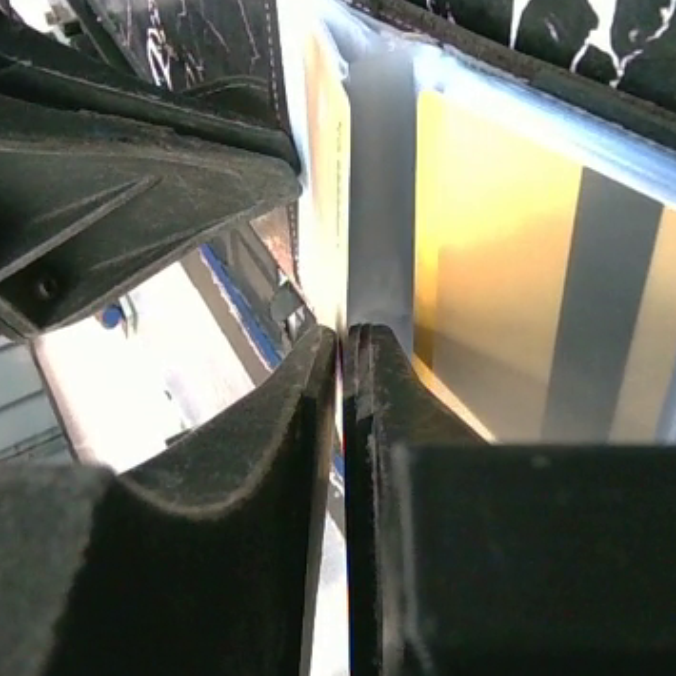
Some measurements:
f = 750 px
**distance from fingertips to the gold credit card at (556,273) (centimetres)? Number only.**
5.3

